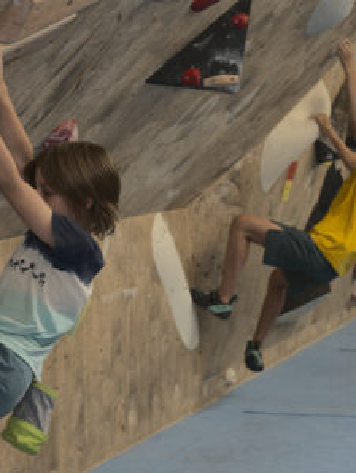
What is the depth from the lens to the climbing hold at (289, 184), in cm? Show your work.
Edges: (294, 161), (283, 201)
Real size across the line of sight ≈ 18.2 cm
Size in the image = √((294 - 283)² + (201 - 161)²) = 41 px
Focal length ≈ 1080 px
Depth = focal length · real size / size in the image = 1080 · 18.2 / 41 = 479.4 cm
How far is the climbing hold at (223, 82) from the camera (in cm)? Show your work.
Edges: (203, 80), (239, 83)
Real size across the line of sight ≈ 10.5 cm
Size in the image = √((239 - 203)² + (83 - 80)²) = 36 px
Depth = focal length · real size / size in the image = 1080 · 10.5 / 36 = 315.0 cm
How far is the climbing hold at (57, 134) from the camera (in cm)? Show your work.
Edges: (37, 145), (78, 135)
Real size across the line of sight ≈ 10.5 cm
Size in the image = √((78 - 37)² + (145 - 135)²) = 42 px
Depth = focal length · real size / size in the image = 1080 · 10.5 / 42 = 270.0 cm
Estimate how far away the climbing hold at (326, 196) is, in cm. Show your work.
Edges: (337, 163), (307, 231)
Real size across the line of sight ≈ 34.8 cm
Size in the image = √((337 - 307)² + (231 - 163)²) = 74 px
Depth = focal length · real size / size in the image = 1080 · 34.8 / 74 = 507.9 cm
